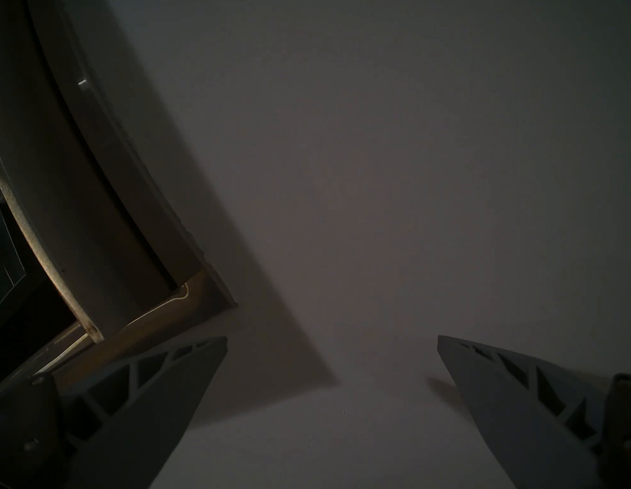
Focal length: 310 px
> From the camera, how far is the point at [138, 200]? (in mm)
Depth: 161 millimeters.
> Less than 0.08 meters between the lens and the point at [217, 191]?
No
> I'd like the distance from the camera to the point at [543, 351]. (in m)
That's 0.158 meters.
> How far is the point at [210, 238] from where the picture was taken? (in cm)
Roughly 16.5 centimeters.
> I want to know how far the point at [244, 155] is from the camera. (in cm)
About 15.1 centimeters from the camera.
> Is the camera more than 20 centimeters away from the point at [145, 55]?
No
